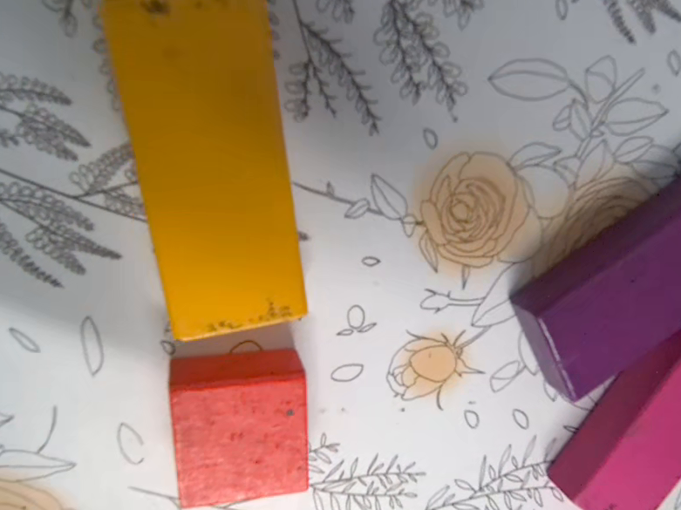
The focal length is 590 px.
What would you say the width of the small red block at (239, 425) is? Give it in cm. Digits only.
3.0
